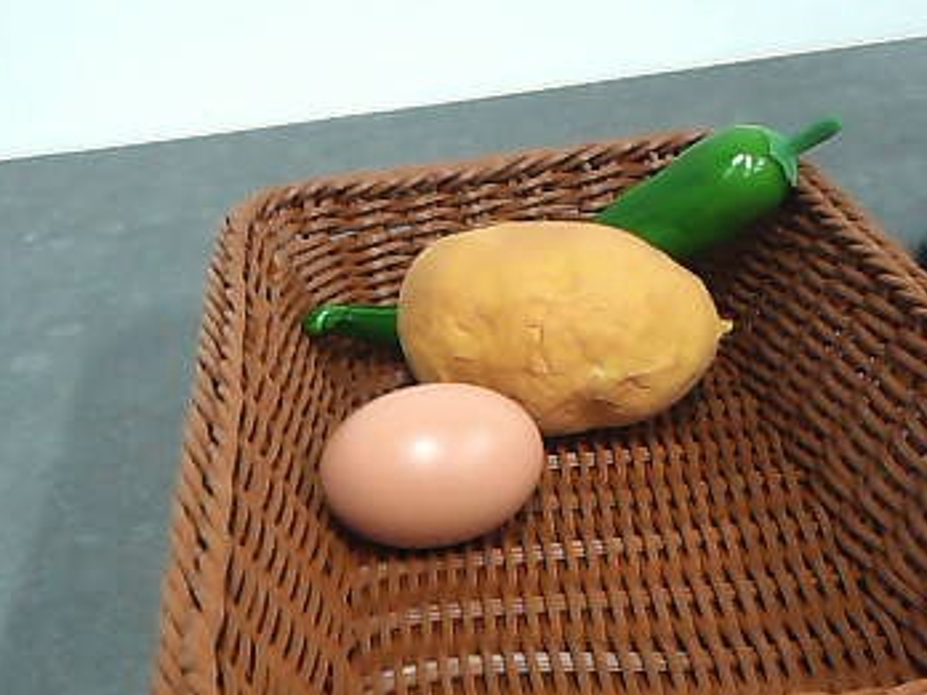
Which way should a wrist camera swing, right or left, to re-center its view from the pale pink egg-shaped fruit at (427, 464) to the green chili pepper at (736, 171)?
Answer:
Right
Which way would a fan aimed from the pale pink egg-shaped fruit at (427, 464) at the green chili pepper at (736, 171) push the air, left or right as seen by the camera?
Answer:
Right
Zoomed in at the top of this image and scrolling down, which of the pale pink egg-shaped fruit at (427, 464) or the green chili pepper at (736, 171) comes into view first?
Answer:
The green chili pepper
Sweeping your gaze up the frame from its lower edge, which would you notice first, the green chili pepper at (736, 171) or the pale pink egg-shaped fruit at (427, 464)?
Answer:
The pale pink egg-shaped fruit
